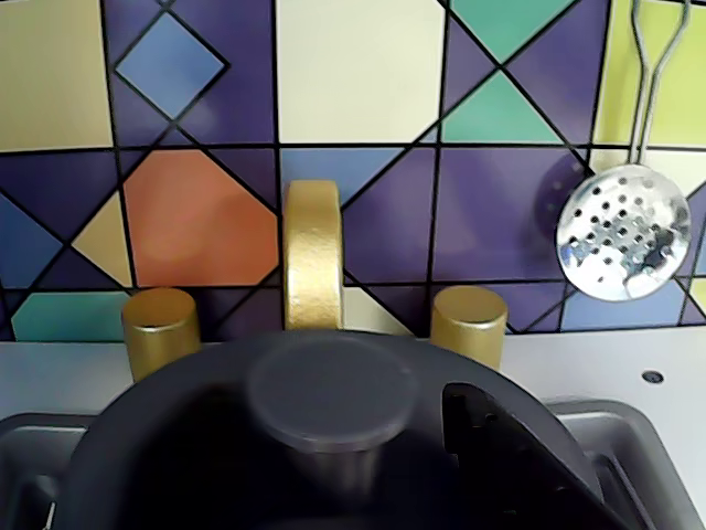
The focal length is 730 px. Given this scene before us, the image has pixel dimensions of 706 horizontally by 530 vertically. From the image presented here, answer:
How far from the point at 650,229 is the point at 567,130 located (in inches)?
1.81

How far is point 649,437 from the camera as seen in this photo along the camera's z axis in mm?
228

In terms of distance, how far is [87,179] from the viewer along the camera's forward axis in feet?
0.834

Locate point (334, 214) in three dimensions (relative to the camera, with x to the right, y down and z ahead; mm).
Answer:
(-12, -13, 199)

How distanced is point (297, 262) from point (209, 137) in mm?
79

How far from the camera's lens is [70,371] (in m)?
0.268

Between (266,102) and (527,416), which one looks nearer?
(527,416)

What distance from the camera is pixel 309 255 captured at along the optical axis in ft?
0.632

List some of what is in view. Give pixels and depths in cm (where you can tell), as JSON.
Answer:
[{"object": "round knob", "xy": [331, 388]}, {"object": "slotted spoon", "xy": [622, 234], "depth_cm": 25.5}, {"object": "gold faucet", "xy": [313, 255], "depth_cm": 19.3}]

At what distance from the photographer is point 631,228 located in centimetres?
25.4

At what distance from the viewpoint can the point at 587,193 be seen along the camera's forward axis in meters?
0.251

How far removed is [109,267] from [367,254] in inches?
3.89

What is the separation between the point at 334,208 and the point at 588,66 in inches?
4.22

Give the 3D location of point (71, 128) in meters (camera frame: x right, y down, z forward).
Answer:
(-0.107, -0.046, 0.245)

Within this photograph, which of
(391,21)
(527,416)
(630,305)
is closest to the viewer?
(527,416)

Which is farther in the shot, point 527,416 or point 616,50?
point 616,50

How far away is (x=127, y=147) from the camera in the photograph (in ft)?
0.816

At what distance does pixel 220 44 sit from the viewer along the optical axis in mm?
233
